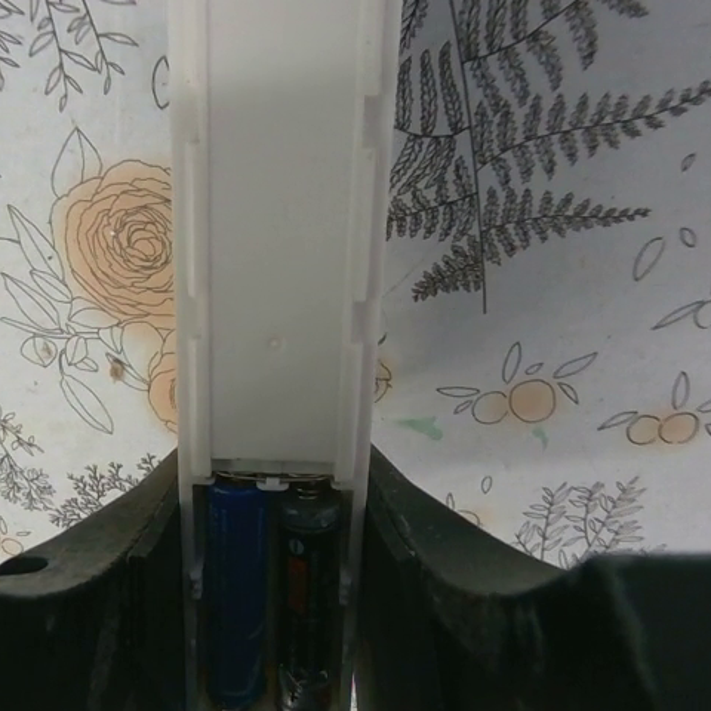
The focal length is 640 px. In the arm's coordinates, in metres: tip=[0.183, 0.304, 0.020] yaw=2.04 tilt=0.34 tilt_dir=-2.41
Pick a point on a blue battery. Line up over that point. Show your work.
Blue battery: pixel (233, 591)
Going straight down, the gripper lands at: (273, 441)
Gap right in the picture ≈ 0.000 m
Gap up in the picture ≈ 0.011 m, after correcting for the viewing angle (in raw pixels, the point is below the landing spot)
Picture right, in the arm's axes = (cos(yaw), sin(yaw)) = (cos(2.04), sin(2.04)) = (-0.452, 0.892)
Picture up, in the arm's axes = (-sin(yaw), cos(yaw)) = (-0.892, -0.452)
Move = gap right × picture right + gap up × picture up = 0.000 × (-0.452, 0.892) + 0.011 × (-0.892, -0.452) = (-0.010, -0.005) m
New position = tip + move = (0.183, 0.304) + (-0.010, -0.005) = (0.173, 0.299) m
Length of the move = √((-0.010)² + (-0.005)²) = 0.011 m
Lined up to begin with (within 0.02 m)? 0.011 < 0.02, so yes
